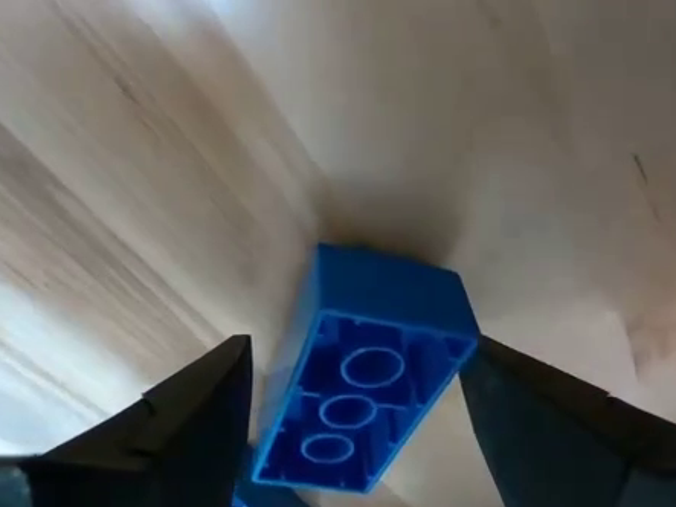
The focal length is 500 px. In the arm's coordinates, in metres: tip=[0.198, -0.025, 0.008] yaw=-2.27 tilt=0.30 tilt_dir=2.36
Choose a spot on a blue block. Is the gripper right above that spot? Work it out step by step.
Blue block: at (366, 377)
Where the gripper would land: (355, 360)
Gap right in the image: about 0.003 m
Gap up in the image: about -0.003 m
Image right, in the arm's axes = (cos(yaw), sin(yaw)) = (cos(-2.27), sin(-2.27)) = (-0.644, -0.765)
Image up, in the arm's axes = (-sin(yaw), cos(yaw)) = (0.765, -0.644)
Move = gap right * image right + gap up * image up = 0.003 * (-0.644, -0.765) + (-0.003) * (0.765, -0.644) = (-0.004, 0.000) m
New position = tip + move = (0.198, -0.025) + (-0.004, 0.000) = (0.194, -0.025) m
Distance to move = sqrt((-0.004)^2 + 0.000^2) = 0.004 m
Lined up (within 0.02 m)? 0.004 < 0.02, so yes
